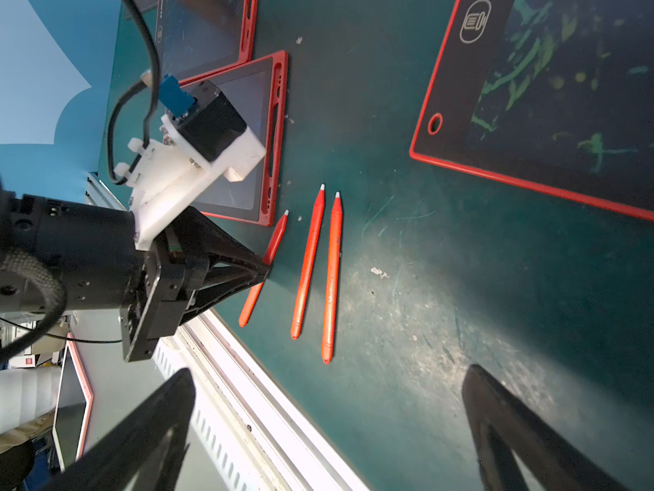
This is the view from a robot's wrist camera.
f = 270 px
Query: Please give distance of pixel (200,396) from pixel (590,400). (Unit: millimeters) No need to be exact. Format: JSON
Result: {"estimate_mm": 331}
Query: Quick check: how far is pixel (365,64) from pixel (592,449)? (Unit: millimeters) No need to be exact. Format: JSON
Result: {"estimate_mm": 230}
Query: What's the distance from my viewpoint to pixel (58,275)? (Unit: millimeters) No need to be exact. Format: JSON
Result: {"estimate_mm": 138}
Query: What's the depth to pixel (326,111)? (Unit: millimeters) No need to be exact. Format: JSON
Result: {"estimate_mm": 210}
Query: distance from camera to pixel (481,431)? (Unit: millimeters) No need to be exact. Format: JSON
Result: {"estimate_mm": 92}
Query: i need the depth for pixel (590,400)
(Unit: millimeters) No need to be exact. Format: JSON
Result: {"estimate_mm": 128}
